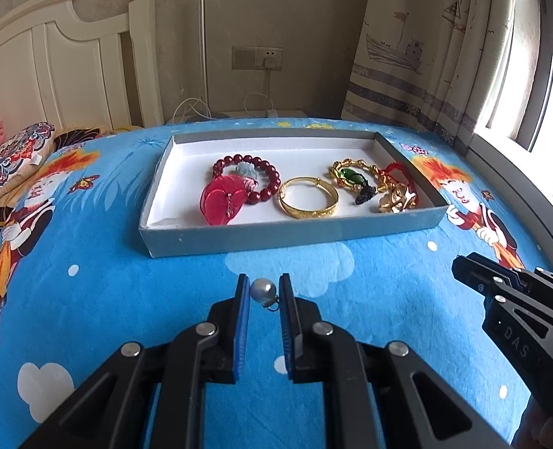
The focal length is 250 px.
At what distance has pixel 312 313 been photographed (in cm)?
8.7

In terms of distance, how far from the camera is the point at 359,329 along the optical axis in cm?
15.4

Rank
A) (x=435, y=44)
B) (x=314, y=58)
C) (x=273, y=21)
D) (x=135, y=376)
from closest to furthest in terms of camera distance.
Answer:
(x=135, y=376)
(x=435, y=44)
(x=273, y=21)
(x=314, y=58)

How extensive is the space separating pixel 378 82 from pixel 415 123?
0.502 feet

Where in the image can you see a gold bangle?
(308, 198)

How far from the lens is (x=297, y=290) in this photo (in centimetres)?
17.5

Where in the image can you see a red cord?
[397,167]

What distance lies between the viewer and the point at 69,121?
0.636 meters

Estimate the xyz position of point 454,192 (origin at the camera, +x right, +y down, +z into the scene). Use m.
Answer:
(0.264, -0.046, 0.293)

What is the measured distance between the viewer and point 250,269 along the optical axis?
0.185 meters

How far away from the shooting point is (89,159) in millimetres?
278

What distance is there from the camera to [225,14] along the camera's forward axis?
581 millimetres

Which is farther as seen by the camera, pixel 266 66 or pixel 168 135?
pixel 266 66

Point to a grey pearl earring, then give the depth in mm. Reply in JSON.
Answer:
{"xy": [263, 291], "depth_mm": 118}

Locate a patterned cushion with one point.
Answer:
[10,159]

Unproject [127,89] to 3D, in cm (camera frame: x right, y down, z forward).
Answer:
(-52.1, -47.8, 65.9)

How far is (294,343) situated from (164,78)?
919mm

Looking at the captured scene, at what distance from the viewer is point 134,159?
281mm

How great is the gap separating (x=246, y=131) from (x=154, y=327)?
24.8cm

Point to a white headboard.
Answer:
[45,70]

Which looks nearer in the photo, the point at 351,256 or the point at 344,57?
the point at 351,256

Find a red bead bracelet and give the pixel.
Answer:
(267, 177)

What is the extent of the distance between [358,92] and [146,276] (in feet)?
2.244
